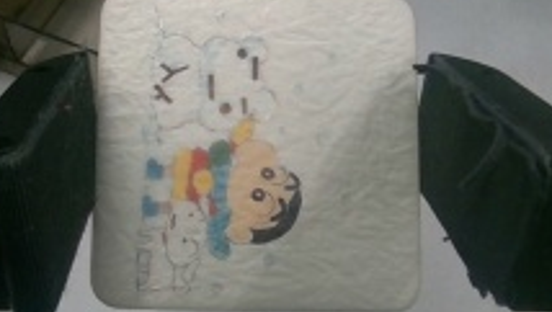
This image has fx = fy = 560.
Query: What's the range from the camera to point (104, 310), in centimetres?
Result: ~17.6 centimetres
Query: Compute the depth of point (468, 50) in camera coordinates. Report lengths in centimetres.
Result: ~24.7 centimetres
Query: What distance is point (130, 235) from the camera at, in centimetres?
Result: ~9.3 centimetres
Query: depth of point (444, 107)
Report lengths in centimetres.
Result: ~9.6 centimetres
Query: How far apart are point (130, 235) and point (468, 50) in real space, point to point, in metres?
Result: ~0.195 metres
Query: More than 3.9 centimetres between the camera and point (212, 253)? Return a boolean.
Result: true
